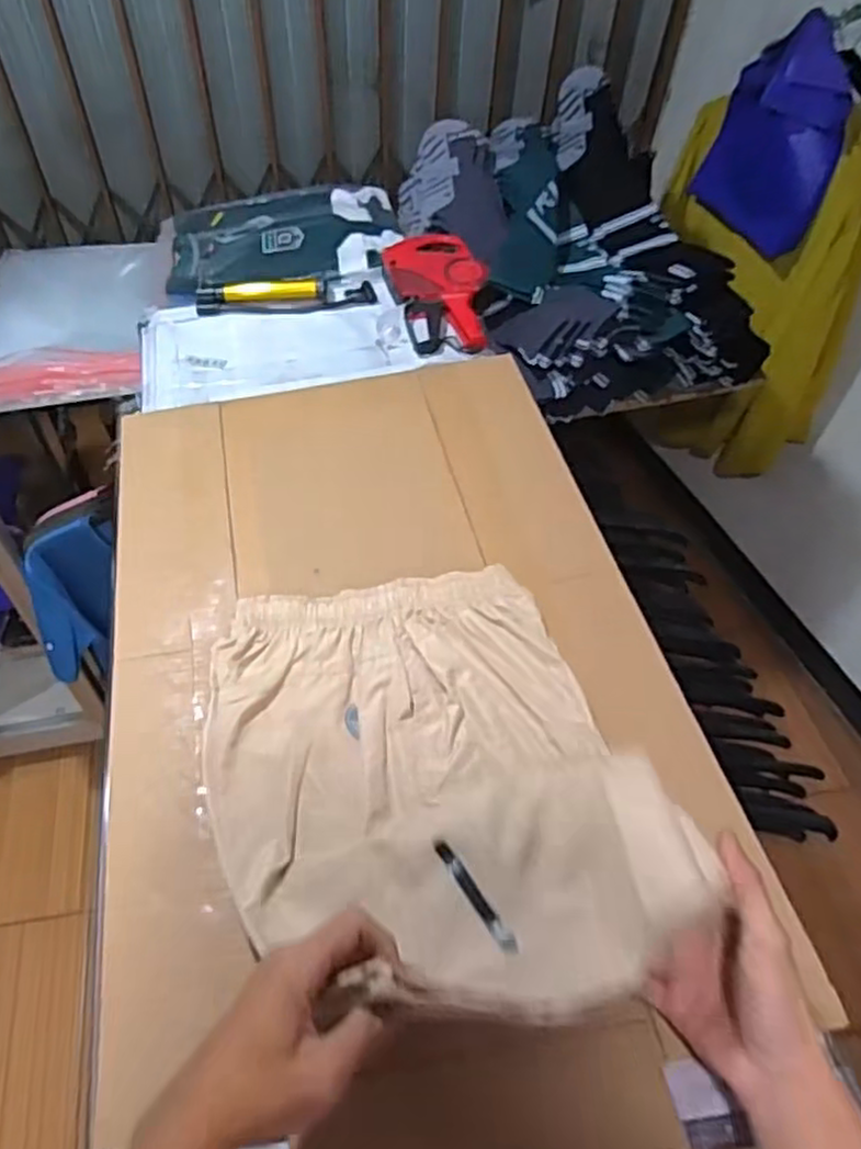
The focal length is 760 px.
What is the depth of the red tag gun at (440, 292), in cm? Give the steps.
Edge pixels: (390, 245), (485, 348)
Physical span ≈ 19.2 cm
Apparent span = √((485 - 390)² + (348 - 245)²) = 140 px
Distance = focal length · physical span / apparent span = 760 · 19.2 / 140 = 104.2 cm
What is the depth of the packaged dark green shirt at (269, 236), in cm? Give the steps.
Edge pixels: (170, 257), (397, 217)
Physical span ≈ 36.2 cm
Apparent span = √((397 - 170)² + (257 - 217)²) = 230 px
Distance = focal length · physical span / apparent span = 760 · 36.2 / 230 = 119.6 cm
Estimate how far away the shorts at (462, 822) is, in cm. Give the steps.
Edge pixels: (213, 845), (711, 845)
Physical span ≈ 38.1 cm
Apparent span = 711 - 213 = 498 px
Distance = focal length · physical span / apparent span = 760 · 38.1 / 498 = 58.1 cm
